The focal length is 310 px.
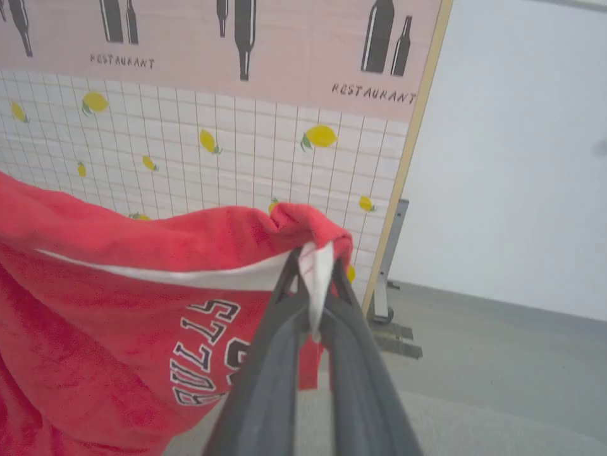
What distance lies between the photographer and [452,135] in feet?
2.442

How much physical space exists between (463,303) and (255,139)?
0.788 meters

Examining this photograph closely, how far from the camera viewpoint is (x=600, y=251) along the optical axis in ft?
2.641

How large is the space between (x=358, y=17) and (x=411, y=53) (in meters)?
0.122

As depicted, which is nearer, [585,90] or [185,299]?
[185,299]

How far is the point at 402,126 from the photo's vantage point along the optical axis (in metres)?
0.651

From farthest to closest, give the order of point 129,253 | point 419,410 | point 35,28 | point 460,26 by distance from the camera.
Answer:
point 35,28 > point 460,26 > point 419,410 > point 129,253

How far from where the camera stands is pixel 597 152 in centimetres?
69.7

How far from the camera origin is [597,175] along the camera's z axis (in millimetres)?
720

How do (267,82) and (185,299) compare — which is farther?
(267,82)

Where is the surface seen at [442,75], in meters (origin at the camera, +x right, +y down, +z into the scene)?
(0.307, -0.337, 0.686)

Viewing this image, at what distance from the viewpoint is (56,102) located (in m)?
0.803

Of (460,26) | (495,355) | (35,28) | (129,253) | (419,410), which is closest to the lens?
(129,253)

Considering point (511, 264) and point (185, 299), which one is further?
point (511, 264)

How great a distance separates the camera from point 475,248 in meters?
0.873

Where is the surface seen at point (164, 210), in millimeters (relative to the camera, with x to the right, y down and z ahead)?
(-389, -48, 875)

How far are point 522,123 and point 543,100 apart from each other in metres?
0.059

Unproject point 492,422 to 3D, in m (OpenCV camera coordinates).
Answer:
(0.237, 0.244, 0.386)

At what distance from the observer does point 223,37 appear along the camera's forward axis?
648 millimetres

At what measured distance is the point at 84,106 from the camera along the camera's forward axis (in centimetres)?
79.1

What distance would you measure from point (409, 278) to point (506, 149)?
1.443 feet

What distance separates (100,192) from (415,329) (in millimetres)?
1013
